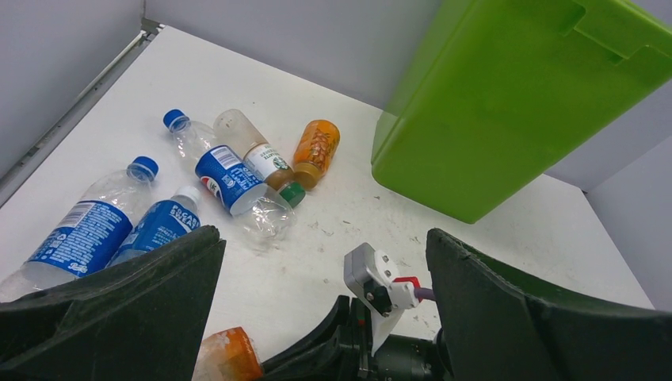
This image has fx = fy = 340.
Q: left shift needed to align gripper with the green cap?
A: Yes
Q: Robot, how far are your fingertips from the orange bottle at [318, 144]? A rough figure will do. Use a full sentence.
A: Measured from the fingertips, the orange bottle at [318, 144] is 39 cm away.
Q: What distance lies between the label at [80, 245] and the tips of the gripper? A rough figure will do. Use a full sentence.
A: The distance from the fingertips to the label at [80, 245] is 28 cm.
Q: How far should the end effector advance along its axis to be level with the green cap? A rough figure will do. Use a full sentence.
A: Counting only the direction the gripper points, the green cap is ahead of the jaw tips by 22 cm.
